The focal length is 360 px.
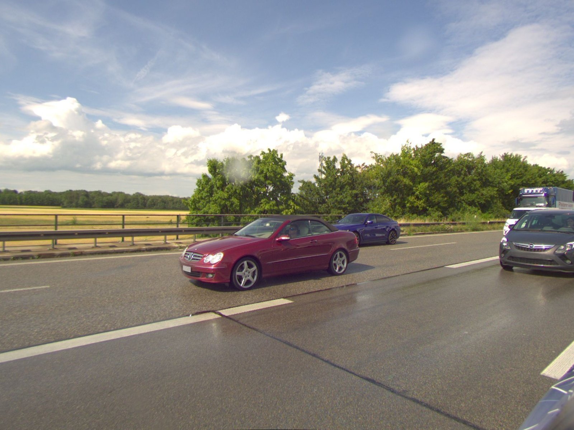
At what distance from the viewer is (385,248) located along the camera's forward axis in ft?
48.0

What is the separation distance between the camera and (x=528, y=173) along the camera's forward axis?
5011cm

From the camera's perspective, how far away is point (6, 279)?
7200 millimetres

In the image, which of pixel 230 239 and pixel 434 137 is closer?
pixel 230 239

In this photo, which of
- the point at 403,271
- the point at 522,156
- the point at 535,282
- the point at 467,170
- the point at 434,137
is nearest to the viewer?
the point at 535,282

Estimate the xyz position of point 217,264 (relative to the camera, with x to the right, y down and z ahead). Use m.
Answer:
(-1.27, 0.88, 6.52)

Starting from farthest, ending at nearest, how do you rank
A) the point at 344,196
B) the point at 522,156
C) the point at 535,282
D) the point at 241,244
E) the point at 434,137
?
the point at 522,156
the point at 434,137
the point at 344,196
the point at 535,282
the point at 241,244

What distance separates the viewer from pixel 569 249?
8644mm

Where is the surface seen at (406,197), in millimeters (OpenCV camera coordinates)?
(11383, -1590, 34261)

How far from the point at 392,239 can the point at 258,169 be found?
12.4 meters

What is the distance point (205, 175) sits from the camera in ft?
84.3

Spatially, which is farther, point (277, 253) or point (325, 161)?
point (325, 161)

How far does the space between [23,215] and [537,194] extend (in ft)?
123

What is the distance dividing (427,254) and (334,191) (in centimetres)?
1945

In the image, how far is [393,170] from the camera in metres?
33.3

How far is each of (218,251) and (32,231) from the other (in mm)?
8280

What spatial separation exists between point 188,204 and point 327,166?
13.3 meters

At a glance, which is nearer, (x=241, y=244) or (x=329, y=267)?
(x=241, y=244)

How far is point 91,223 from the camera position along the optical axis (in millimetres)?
13593

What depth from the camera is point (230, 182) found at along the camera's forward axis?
24.7 meters

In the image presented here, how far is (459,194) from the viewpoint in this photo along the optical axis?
43.3 m

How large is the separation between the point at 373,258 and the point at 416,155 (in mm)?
29316

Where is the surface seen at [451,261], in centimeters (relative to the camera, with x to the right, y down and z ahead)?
(497, 135, 1089)
